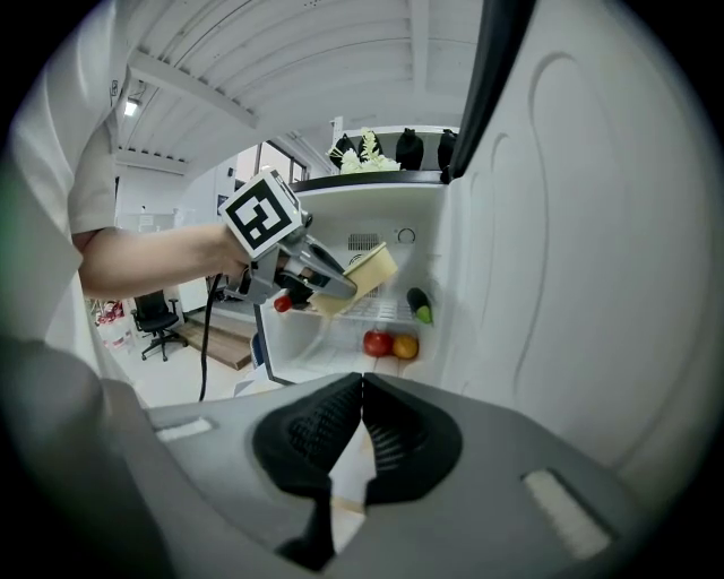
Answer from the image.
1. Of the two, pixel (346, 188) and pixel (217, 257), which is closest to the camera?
Pixel (217, 257).
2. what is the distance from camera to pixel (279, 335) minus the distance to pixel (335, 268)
Approximately 17.2 centimetres.
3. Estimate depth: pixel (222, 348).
Approximately 166.4 centimetres.
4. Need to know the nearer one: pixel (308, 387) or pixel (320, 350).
Pixel (308, 387).
